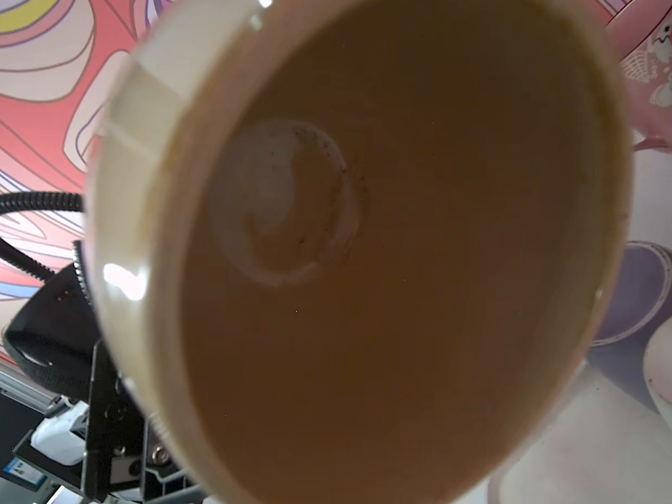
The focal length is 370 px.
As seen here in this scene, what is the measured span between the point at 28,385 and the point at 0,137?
1.397 ft

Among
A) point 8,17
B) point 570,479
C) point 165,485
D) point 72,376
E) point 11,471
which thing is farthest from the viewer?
point 11,471

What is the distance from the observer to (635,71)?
1.044 feet

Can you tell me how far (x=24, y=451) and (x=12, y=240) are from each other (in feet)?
1.408

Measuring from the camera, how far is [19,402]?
74.4 cm

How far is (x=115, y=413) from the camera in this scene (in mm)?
156

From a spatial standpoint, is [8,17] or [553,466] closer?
[553,466]

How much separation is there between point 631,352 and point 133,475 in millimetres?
271

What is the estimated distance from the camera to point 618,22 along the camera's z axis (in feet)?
1.185

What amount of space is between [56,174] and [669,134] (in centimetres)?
84.3

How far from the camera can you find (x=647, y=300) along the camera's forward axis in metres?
0.214

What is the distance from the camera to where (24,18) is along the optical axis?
602mm

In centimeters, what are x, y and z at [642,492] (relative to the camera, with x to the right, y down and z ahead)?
(20.1, 14.8, 23.6)

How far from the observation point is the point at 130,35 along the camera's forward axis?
623mm

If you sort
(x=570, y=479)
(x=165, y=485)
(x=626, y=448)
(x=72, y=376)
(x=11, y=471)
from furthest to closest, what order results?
(x=11, y=471) → (x=570, y=479) → (x=626, y=448) → (x=72, y=376) → (x=165, y=485)

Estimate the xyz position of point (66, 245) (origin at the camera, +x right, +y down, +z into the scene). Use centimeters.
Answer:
(-49.0, -1.0, 65.4)

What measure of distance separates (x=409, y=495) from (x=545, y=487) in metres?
0.301

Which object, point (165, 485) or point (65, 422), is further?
point (65, 422)

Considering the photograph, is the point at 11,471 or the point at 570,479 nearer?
the point at 570,479

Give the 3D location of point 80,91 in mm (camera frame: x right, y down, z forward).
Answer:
(-433, -251, 625)

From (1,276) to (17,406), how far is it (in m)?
0.283

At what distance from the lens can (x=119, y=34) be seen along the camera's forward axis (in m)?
0.621

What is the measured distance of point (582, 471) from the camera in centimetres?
27.6
